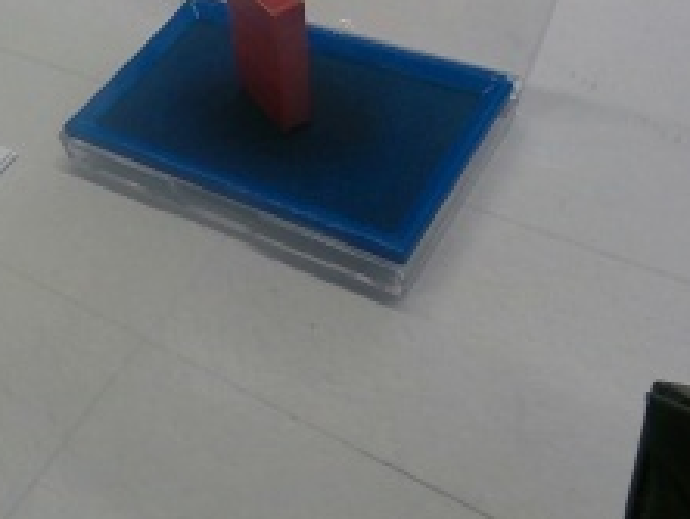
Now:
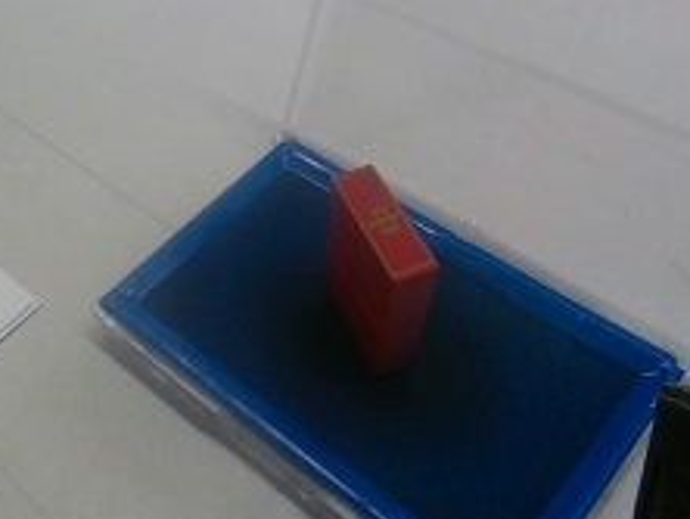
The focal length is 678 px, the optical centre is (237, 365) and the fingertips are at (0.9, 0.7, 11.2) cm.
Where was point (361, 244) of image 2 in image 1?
[248, 6]
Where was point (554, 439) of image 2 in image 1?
[422, 144]
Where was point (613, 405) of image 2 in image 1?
[462, 116]
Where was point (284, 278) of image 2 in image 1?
[206, 86]
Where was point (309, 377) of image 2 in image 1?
[234, 142]
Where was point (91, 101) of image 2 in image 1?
[29, 11]
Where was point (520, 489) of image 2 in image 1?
[401, 178]
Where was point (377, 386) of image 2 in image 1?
[288, 141]
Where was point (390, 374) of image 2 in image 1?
[296, 129]
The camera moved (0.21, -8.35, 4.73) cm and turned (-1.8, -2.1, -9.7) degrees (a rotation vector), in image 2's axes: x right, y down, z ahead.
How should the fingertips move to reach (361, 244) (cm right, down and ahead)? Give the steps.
In image 1: (248, 6)
Lens distortion: small
With the camera's turn undone = (248, 6) rotated by (1.8, 2.1, 9.7) degrees = (337, -13)
Parallax in y = -13 − 244 = -257 px
Pixels from centre = -13 − 365 = -378 px
Depth = (focal length × move down − pixels from centre × move ahead) / parallax = (678 × (-8.35) − (-378) × 4.73) / (-257) = (-5661.3 − (-1787.94)) / (-257) = -3873.36 / (-257) = 15.1 cm
Right of the camera = (x − centre x) × depth / focal length = (361 − 237) × 15.1 / 678 = 2.8 cm
Down from the camera = (y − centre y) × depth / focal length = (244 − 365) × 15.1 / 678 = -2.7 cm
Offset = (right, down, depth) − fingertips = (2.8, -2.7, 15.1) − (0.9, 0.7, 11.2) = (1.9, -3.4, 3.9) cm
Between the fingers? no
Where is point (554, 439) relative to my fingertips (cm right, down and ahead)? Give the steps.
In image 1: (422, 144)
Lens distortion: small
With the camera's turn undone = (422, 144) rotated by (1.8, 2.1, 9.7) degrees = (488, 155)
Parallax in y = 155 − 439 = -284 px
Pixels from centre = 155 − 365 = -210 px
Depth = (focal length × move down − pixels from centre × move ahead) / parallax = (678 × (-8.35) − (-210) × 4.73) / (-284) = (-5661.3 − (-993.3)) / (-284) = -4668 / (-284) = 16.4 cm
Right of the camera = (x − centre x) × depth / focal length = (554 − 237) × 16.4 / 678 = 7.7 cm
Down from the camera = (y − centre y) × depth / focal length = (439 − 365) × 16.4 / 678 = 1.8 cm
Offset = (right, down, depth) − fingertips = (7.7, 1.8, 16.4) − (0.9, 0.7, 11.2) = (6.8, 1.1, 5.2) cm
Between the fingers? no
